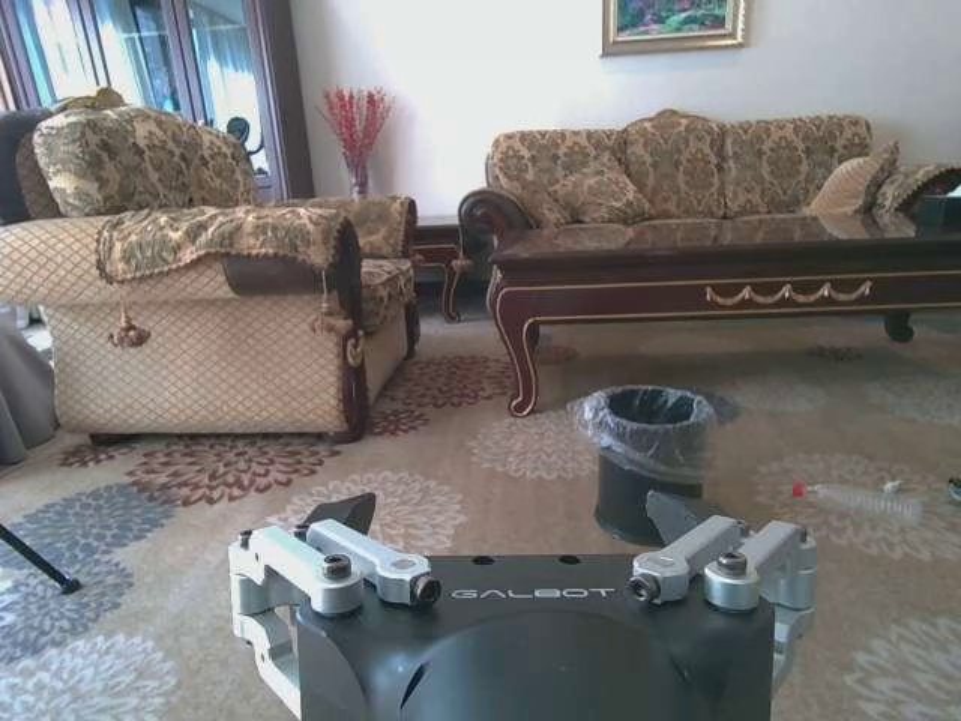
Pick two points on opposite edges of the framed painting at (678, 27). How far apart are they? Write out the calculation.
Physical span ≈ 77.6 cm
Edges: (604, 27), (745, 27)
Apparent span = 745 - 604 = 141 px
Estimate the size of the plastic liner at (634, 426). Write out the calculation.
Physical span ≈ 26.9 cm
Edges: (572, 412), (707, 443)
Apparent span = sqrt((707 - 572)^2 + (443 - 412)^2) = 139 px
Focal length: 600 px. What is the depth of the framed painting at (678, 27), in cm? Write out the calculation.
Distance = focal length * physical span / apparent span = 600 * 77.6 / 141 = 330.2 cm
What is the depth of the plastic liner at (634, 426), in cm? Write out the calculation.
Distance = focal length * physical span / apparent span = 600 * 26.9 / 139 = 116.1 cm
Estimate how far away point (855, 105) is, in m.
3.364
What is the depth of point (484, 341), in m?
2.721
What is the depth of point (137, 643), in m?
0.999
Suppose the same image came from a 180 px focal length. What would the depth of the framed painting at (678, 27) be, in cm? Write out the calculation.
Distance = focal length * physical span / apparent span = 180 * 77.6 / 141 = 99.1 cm
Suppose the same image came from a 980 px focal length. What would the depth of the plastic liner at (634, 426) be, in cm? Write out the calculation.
Distance = focal length * physical span / apparent span = 980 * 26.9 / 139 = 189.7 cm
